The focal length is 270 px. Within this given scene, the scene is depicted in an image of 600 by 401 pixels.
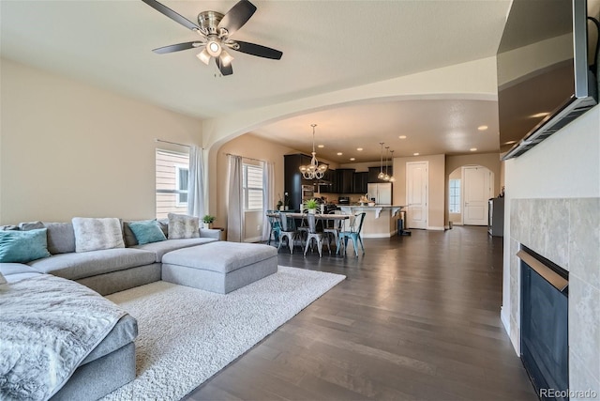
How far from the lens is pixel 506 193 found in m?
2.57

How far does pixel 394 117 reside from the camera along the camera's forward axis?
5422mm

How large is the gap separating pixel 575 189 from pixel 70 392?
263 cm

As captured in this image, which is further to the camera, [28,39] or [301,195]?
[301,195]

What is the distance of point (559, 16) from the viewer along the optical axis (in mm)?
1047

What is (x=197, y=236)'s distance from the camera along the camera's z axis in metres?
4.72

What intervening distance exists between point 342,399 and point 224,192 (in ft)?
17.4

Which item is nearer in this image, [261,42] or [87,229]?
[261,42]

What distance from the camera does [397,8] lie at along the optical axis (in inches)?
90.7

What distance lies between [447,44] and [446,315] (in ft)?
9.12

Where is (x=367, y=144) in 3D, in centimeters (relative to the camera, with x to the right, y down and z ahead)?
(202, -167, 797)

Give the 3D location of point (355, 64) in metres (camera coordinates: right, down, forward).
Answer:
(0.68, -1.66, 3.27)

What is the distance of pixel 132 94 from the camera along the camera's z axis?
4.26 metres

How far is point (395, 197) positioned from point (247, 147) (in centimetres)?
651

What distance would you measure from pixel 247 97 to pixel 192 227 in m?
2.41

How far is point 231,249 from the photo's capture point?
366 cm

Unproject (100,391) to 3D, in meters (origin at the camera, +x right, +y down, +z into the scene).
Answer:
(-1.12, 1.07, 1.51)

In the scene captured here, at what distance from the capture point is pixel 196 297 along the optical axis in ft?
10.1

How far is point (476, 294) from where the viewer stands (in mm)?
3182

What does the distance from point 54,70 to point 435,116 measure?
6171 millimetres

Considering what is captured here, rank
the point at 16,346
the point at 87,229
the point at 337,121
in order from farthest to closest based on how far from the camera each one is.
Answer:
1. the point at 337,121
2. the point at 87,229
3. the point at 16,346

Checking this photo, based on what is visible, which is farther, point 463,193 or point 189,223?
point 463,193

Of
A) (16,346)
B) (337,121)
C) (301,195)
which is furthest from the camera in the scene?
(301,195)
